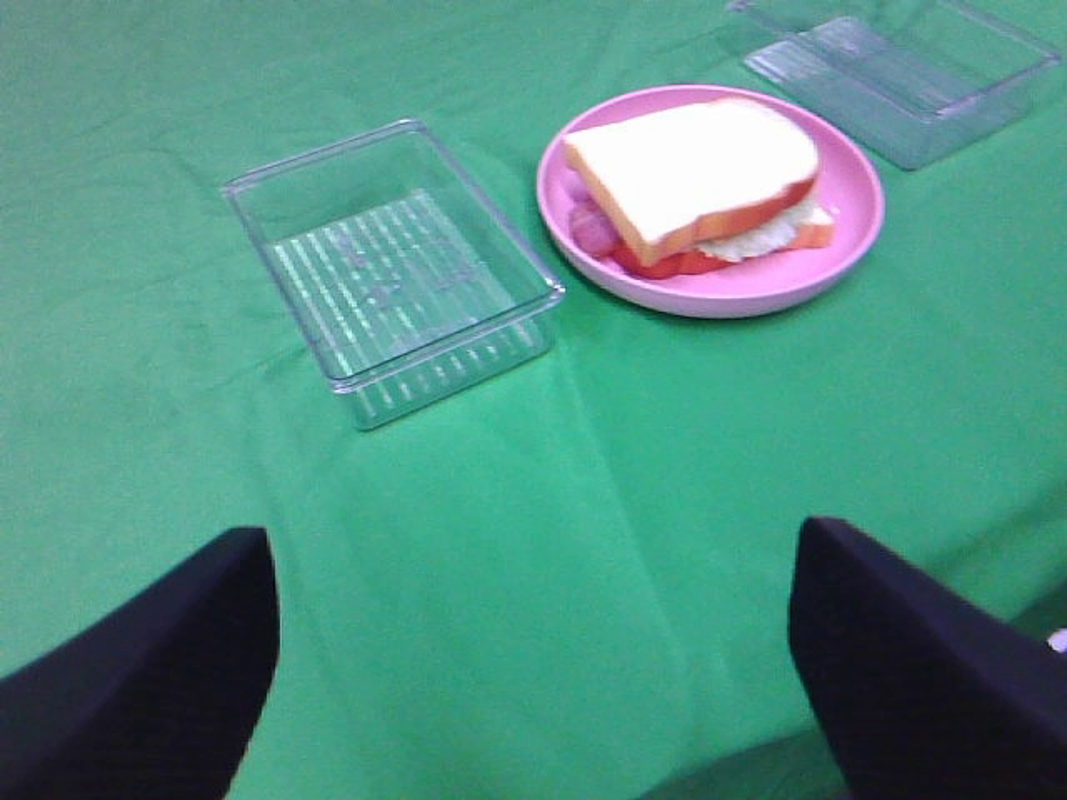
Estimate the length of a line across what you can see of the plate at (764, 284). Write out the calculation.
True size ≈ 20.8 cm
Edges: (539, 201), (882, 201)
Apparent size = 882 - 539 = 343 px
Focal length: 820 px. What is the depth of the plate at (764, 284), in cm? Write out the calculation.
Distance from the camera = focal length · true size / apparent size = 820 · 20.8 / 343 = 49.7 cm
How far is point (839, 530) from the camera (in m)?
0.112
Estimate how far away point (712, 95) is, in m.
0.581
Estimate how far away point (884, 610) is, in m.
0.094
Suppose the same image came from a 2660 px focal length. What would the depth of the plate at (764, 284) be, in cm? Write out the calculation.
Distance from the camera = focal length · true size / apparent size = 2660 · 20.8 / 343 = 161.3 cm
